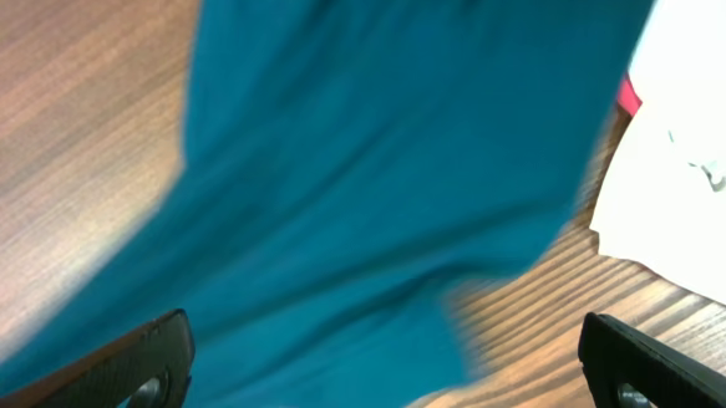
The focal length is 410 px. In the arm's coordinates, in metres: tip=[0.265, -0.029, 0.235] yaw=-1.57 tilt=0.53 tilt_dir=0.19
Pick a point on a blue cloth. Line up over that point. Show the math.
Blue cloth: at (405, 80)
Where the gripper would land: (428, 251)
Gap right in the picture ≈ -0.020 m
Gap up in the picture ≈ 0.148 m
Picture right, in the arm's axes = (cos(yaw), sin(yaw)) = (cos(-1.57), sin(-1.57)) = (0.001, -1.000)
Picture up, in the arm's axes = (-sin(yaw), cos(yaw)) = (1.000, 0.001)
Move = gap right × picture right + gap up × picture up = -0.020 × (0.001, -1.000) + 0.148 × (1.000, 0.001) = (0.148, 0.020) m
Target = tip + move = (0.265, -0.029) + (0.148, 0.020) = (0.413, -0.009) m
Distance to move = √(0.148² + 0.020²) = 0.149 m
Lined up already (within 0.02 m)? 0.149 ≥ 0.02, so no
